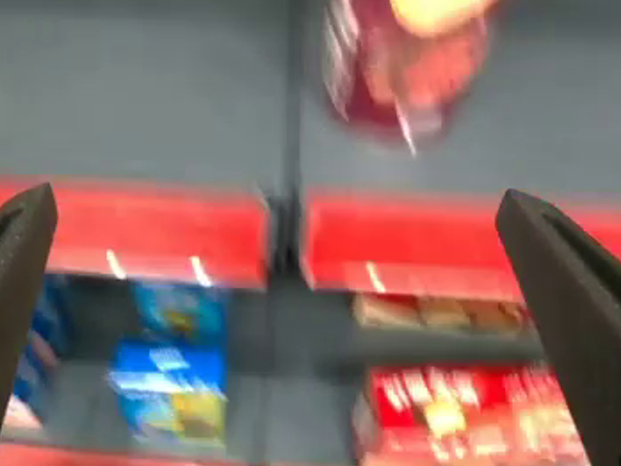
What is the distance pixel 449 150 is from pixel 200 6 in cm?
18.5

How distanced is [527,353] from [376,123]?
0.485m

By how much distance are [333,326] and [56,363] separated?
0.310 m

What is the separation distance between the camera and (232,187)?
0.271 meters

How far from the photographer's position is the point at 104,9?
35.4 centimetres

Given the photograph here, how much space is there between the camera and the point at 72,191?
0.261 metres

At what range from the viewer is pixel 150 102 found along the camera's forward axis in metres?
0.304

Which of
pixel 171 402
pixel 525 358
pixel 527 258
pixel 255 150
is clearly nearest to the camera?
pixel 527 258

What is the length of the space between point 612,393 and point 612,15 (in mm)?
358

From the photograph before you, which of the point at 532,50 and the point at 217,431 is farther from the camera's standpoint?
the point at 217,431

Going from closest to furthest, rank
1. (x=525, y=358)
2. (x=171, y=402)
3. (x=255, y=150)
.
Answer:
(x=255, y=150) < (x=171, y=402) < (x=525, y=358)

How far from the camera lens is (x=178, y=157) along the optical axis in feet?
0.918

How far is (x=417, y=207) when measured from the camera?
10.75 inches

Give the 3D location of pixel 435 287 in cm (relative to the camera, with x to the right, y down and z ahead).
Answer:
(5.8, 2.6, 29.1)

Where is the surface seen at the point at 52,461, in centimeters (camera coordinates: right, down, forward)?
(-26.2, 23.2, 56.6)

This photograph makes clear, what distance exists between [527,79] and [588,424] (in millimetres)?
274

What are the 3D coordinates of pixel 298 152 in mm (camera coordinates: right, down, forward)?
(-7, -40, 289)

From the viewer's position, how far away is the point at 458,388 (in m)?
0.543

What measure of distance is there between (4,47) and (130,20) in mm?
77

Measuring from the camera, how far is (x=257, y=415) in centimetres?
61.4

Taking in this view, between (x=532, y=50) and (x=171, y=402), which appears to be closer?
(x=532, y=50)

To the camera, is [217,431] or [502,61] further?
[217,431]

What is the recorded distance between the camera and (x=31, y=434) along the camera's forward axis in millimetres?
561
